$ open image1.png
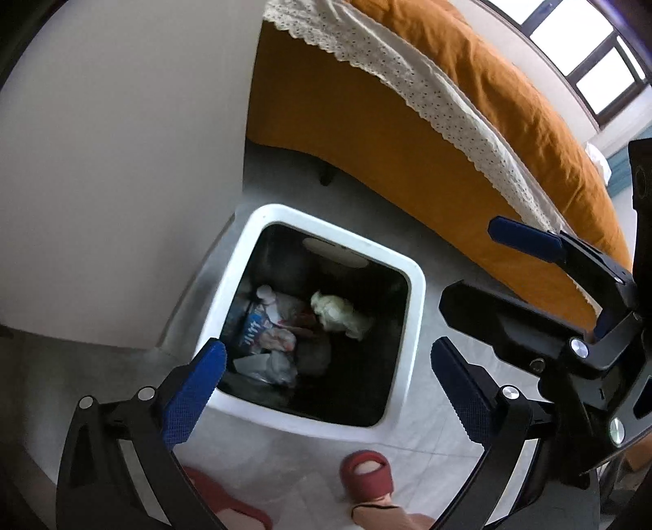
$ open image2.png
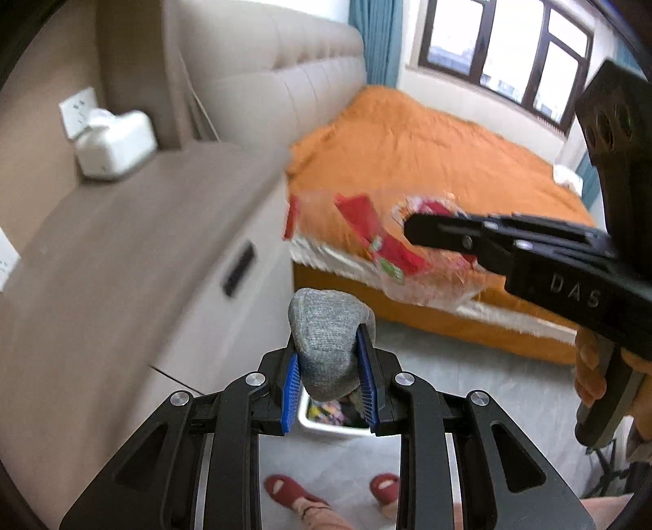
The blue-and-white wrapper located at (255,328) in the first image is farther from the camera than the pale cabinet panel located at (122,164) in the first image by 32.2 centimeters.
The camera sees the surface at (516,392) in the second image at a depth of 80.7 centimeters.
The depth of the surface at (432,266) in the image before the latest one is 66.3 centimeters.
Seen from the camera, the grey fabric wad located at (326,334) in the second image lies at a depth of 10.5 centimeters.
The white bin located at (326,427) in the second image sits 54.6 centimeters from the camera.
